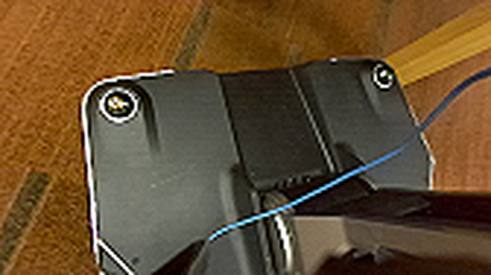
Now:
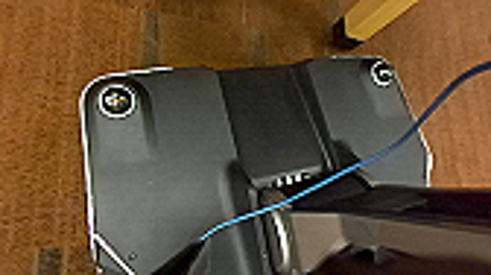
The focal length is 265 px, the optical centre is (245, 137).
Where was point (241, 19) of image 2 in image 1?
[285, 33]
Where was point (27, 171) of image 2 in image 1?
[49, 97]
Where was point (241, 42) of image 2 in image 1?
[279, 53]
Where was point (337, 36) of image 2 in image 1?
hidden
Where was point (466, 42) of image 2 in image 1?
out of view
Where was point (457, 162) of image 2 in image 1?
hidden
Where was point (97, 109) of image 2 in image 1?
moved
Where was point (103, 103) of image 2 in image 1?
moved
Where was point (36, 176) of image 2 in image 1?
[55, 105]
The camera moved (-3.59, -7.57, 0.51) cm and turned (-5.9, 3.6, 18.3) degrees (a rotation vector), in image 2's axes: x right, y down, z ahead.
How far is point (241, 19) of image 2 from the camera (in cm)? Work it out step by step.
Match in image 1: (285, 33)
Lens distortion: small
Corrected for the turn = (285, 33) rotated by (5.9, -3.6, -18.3) degrees = (229, -4)
Parallax in y = -4 - 19 = -23 px
Pixels from centre = -4 - 137 = -141 px
Depth = (focal length · move down - pixels from centre · move ahead) / parallax = (265 · (-7.57) - (-141) · 0.51) / (-23) = (-2006.05 - (-71.91)) / (-23) = -1934.14 / (-23) = 84.1 cm
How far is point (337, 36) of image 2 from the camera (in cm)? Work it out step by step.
Match in image 1: hidden, so can't triangulate
Estimated depth ≈ 92.5 cm
